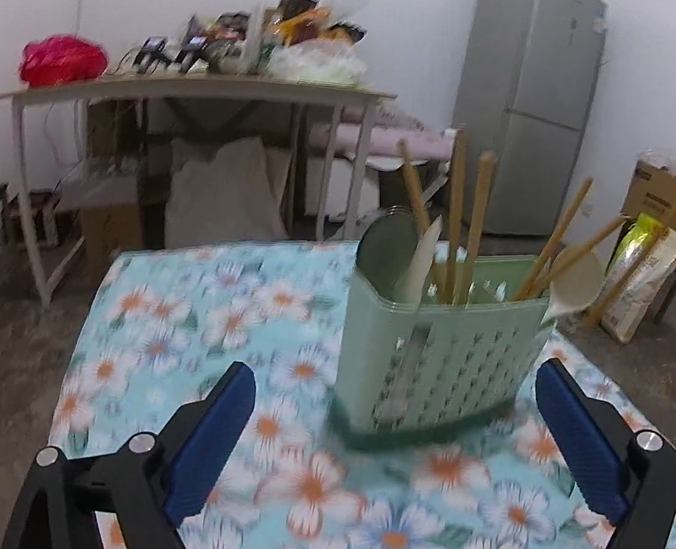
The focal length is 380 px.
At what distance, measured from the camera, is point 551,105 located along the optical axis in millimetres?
1714

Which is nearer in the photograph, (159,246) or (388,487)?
(388,487)

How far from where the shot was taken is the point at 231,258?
0.472 meters

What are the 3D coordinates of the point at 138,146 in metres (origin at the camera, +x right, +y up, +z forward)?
(-1.071, 0.649, 1.718)

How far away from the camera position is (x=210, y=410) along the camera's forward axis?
0.291 ft

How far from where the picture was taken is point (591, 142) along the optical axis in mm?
1860

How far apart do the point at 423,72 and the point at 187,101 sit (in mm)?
1407

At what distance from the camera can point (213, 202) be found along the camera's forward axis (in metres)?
1.409

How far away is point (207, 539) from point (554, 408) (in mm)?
216

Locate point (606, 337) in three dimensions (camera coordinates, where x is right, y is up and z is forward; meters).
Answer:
(1.107, -0.275, 1.279)

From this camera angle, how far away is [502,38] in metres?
1.674

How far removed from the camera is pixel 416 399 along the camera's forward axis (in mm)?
260

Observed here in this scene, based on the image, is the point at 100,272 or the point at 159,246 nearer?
the point at 100,272

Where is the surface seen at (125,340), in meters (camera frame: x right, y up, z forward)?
(-0.218, -0.067, 0.338)

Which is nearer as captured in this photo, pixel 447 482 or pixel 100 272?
pixel 447 482

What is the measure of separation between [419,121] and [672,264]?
1.705 metres

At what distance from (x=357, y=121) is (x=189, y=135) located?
0.918 metres

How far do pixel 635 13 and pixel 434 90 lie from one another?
1.442m

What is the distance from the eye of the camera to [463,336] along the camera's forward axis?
23.3 cm

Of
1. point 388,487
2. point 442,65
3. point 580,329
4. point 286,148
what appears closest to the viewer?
point 388,487

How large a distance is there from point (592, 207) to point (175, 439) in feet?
8.102

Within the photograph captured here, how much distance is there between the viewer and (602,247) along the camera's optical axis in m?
1.865

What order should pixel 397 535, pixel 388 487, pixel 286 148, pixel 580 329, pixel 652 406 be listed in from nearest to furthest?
pixel 397 535 → pixel 388 487 → pixel 652 406 → pixel 580 329 → pixel 286 148
